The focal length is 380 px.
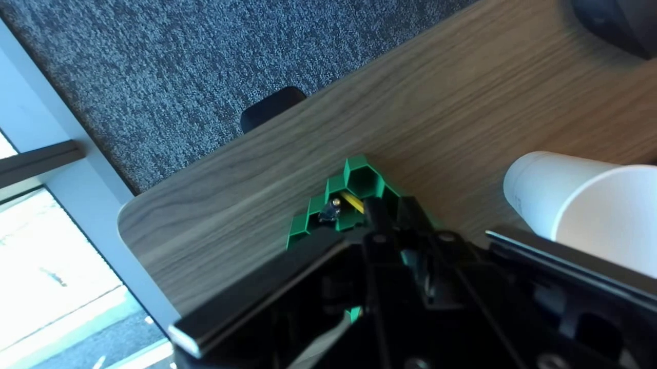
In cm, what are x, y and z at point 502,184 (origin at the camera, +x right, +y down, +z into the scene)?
(15.9, 0.0, 34.1)

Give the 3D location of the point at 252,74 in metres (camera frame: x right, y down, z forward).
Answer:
(-0.201, -0.297, 1.012)

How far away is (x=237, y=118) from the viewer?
104.6 cm

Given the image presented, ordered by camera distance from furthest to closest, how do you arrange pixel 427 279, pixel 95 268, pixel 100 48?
1. pixel 95 268
2. pixel 100 48
3. pixel 427 279

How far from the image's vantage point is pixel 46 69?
1004mm

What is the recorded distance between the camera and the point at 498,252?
12.0 cm

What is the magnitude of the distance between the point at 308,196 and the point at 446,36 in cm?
17.7

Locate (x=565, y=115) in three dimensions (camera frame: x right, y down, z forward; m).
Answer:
(0.203, -0.059, 0.322)

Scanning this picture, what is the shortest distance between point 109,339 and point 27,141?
0.69 m

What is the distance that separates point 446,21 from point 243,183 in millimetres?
219

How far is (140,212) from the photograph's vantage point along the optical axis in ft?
1.15

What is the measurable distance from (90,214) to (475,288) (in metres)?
1.26

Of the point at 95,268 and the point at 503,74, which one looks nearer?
the point at 503,74

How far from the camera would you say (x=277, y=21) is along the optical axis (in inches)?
38.42

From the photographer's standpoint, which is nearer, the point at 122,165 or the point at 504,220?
the point at 504,220

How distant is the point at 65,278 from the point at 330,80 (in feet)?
3.36

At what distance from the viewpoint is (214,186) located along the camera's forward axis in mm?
342

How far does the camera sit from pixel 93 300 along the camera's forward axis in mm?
1218

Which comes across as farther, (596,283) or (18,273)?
(18,273)

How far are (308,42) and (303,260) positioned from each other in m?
0.96

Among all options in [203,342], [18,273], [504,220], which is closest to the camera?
[203,342]

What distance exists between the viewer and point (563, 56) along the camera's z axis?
1.011ft

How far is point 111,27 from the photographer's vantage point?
3.211ft
